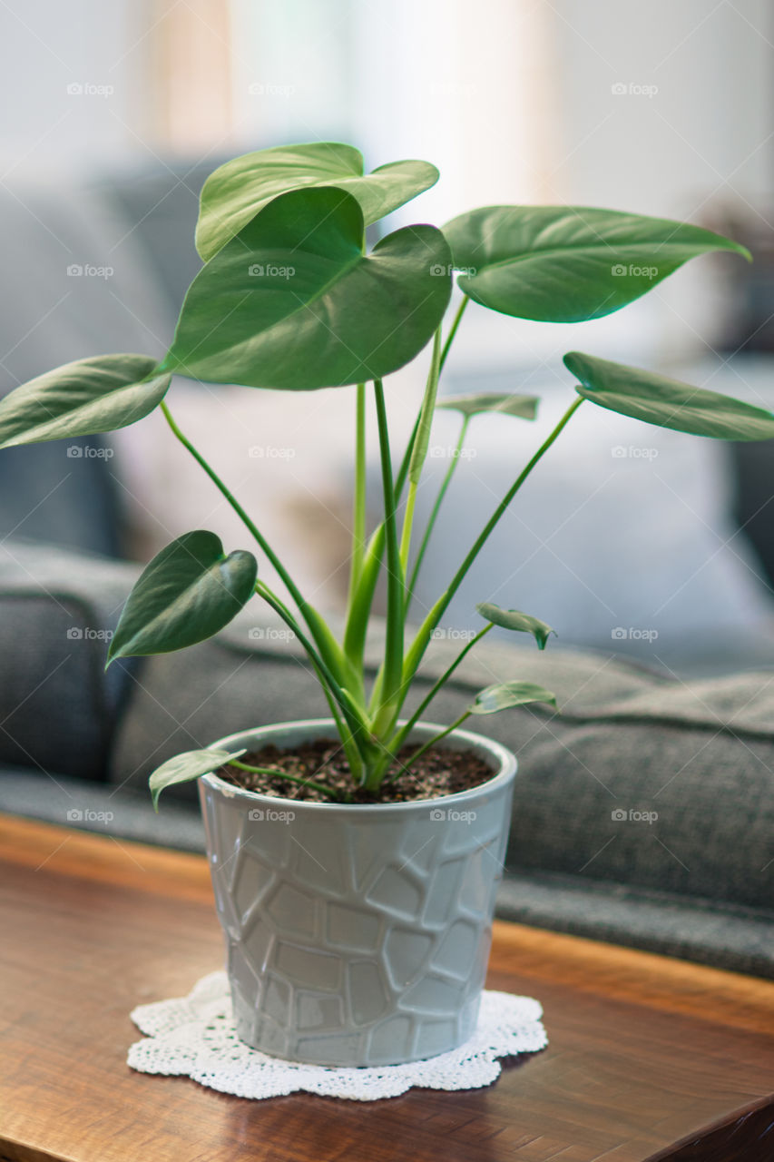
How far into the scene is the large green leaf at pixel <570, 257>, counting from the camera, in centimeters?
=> 77.0 cm.
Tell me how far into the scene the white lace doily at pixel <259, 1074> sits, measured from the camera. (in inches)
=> 31.3 in.
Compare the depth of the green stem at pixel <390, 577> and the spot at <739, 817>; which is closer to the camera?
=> The green stem at pixel <390, 577>.
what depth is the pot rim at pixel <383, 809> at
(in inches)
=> 30.7 in.
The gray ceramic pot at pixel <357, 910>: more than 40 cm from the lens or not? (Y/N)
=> Y.
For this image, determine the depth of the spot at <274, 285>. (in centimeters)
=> 70.3 cm.
